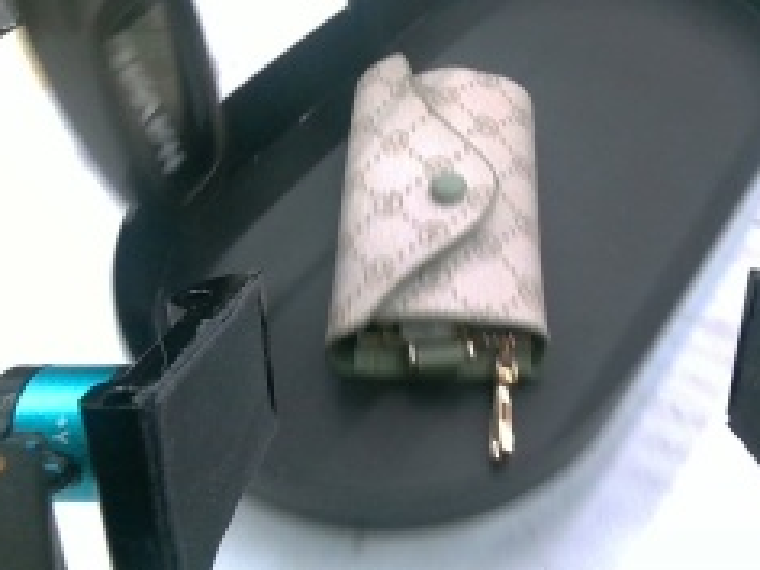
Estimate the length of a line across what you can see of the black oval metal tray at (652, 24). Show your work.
Real size ≈ 14.9 cm
Opposite edges: (291, 51), (662, 324)
Size in the image = √((662 - 291)² + (324 - 51)²) = 461 px
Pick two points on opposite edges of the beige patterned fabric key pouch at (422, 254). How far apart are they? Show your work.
Real size ≈ 5.5 cm
Opposite edges: (340, 245), (538, 267)
Size in the image = √((538 - 340)² + (267 - 245)²) = 199 px
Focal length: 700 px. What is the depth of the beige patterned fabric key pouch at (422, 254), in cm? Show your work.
Depth = focal length × real size / size in the image = 700 × 5.5 / 199 = 19.3 cm
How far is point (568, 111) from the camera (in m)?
0.262
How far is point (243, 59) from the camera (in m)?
0.286
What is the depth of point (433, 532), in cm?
17.6
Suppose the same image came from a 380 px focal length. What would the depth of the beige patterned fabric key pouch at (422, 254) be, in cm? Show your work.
Depth = focal length × real size / size in the image = 380 × 5.5 / 199 = 10.5 cm
